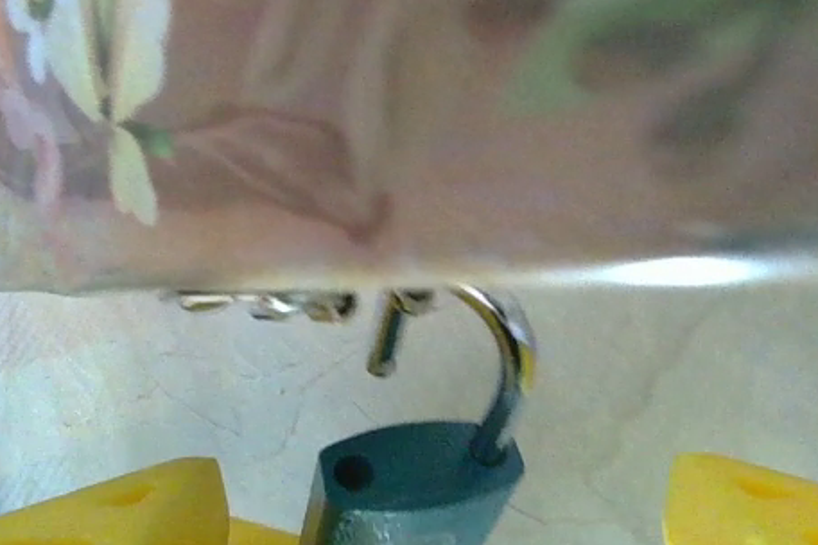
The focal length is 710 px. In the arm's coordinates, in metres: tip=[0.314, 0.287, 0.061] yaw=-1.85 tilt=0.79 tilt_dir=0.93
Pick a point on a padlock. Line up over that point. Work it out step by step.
Padlock: pixel (365, 535)
Where the gripper would land: (629, 374)
Gap right in the image ≈ -0.002 m
Gap up in the image ≈ -0.003 m
Image right, in the arm's axes = (cos(yaw), sin(yaw)) = (cos(-1.85), sin(-1.85)) = (-0.276, -0.961)
Image up, in the arm's axes = (-sin(yaw), cos(yaw)) = (0.961, -0.276)
Move = gap right * image right + gap up * image up = -0.002 * (-0.276, -0.961) + (-0.003) * (0.961, -0.276) = (-0.002, 0.003) m
Goal = tip + move = (0.314, 0.287) + (-0.002, 0.003) = (0.312, 0.290) m
Distance to move = sqrt((-0.002)^2 + 0.003^2) = 0.004 m
Lined up before the move (within 0.02 m)? 0.004 < 0.02, so yes
